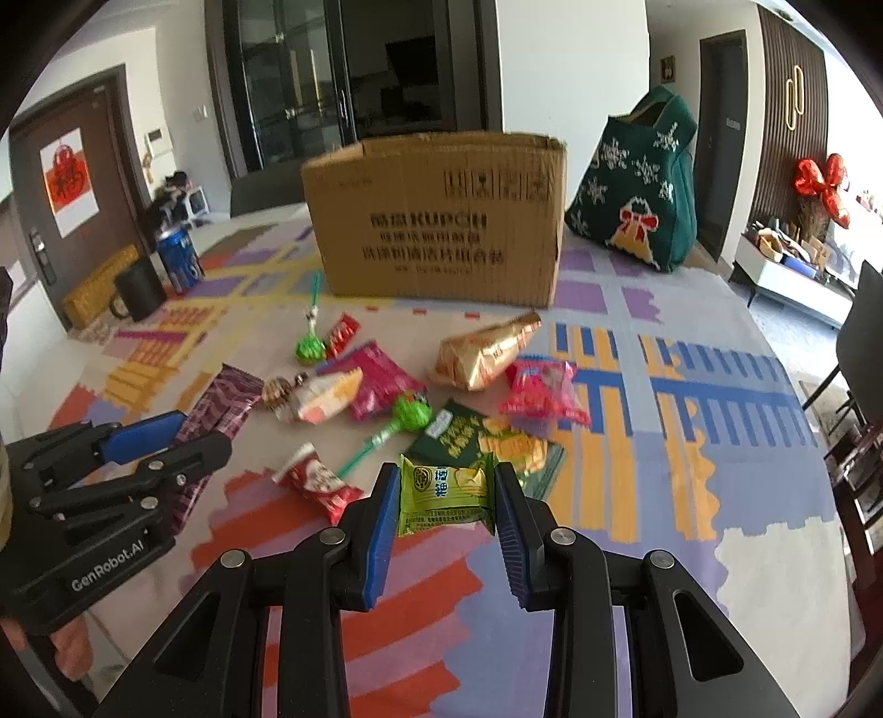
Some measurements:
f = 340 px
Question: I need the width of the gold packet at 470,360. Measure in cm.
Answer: 3.5 centimetres or so.

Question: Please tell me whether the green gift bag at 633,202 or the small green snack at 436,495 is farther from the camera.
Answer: The green gift bag lies farther out.

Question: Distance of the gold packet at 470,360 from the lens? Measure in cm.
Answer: 21.1 centimetres, roughly.

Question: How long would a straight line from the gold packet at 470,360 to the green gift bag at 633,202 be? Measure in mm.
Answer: ~314 millimetres

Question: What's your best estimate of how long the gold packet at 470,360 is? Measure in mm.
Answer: It comes to about 75 millimetres.

